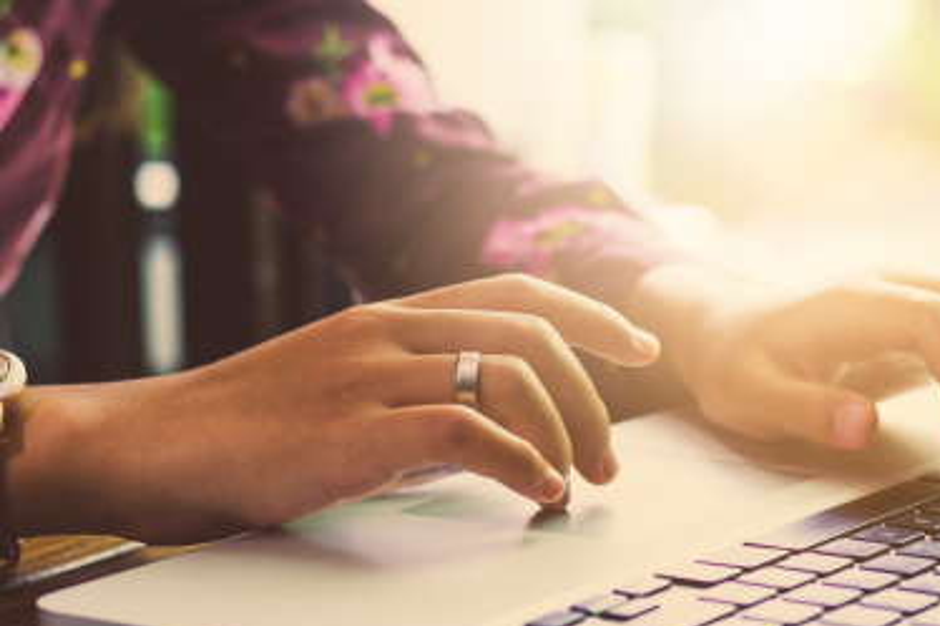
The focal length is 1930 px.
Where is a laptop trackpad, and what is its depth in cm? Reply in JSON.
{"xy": [619, 501], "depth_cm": 61.4}
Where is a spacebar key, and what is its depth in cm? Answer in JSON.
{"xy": [850, 516], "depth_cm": 58.9}
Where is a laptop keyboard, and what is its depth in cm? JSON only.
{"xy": [838, 587], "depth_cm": 50.8}
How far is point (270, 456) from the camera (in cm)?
58.2
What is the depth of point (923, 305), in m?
0.688
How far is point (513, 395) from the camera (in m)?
0.588
